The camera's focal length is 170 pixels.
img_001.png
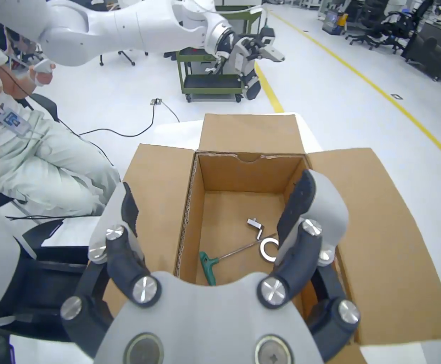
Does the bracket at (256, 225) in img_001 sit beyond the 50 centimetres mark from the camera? no
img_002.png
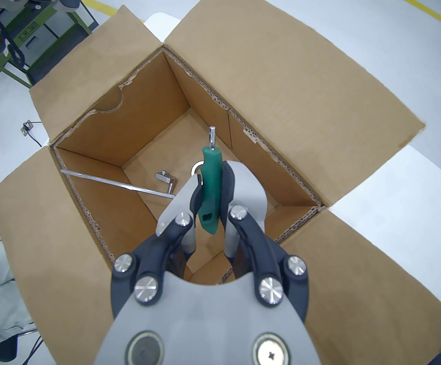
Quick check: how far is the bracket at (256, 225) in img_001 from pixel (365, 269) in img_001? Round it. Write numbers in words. twenty-two centimetres
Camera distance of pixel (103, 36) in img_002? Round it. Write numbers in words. twenty-five centimetres
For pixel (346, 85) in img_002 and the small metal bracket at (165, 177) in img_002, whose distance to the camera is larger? the small metal bracket at (165, 177) in img_002
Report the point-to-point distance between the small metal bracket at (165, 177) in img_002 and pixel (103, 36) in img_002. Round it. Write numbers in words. twenty-six centimetres
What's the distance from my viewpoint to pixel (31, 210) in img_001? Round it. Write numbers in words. sixty-four centimetres
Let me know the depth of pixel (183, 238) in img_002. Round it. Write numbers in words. eight centimetres
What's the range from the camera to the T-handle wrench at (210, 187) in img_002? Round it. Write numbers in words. twelve centimetres
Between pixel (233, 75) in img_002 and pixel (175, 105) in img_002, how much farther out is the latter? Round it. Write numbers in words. fifteen centimetres
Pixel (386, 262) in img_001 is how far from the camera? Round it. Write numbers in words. twenty-one centimetres
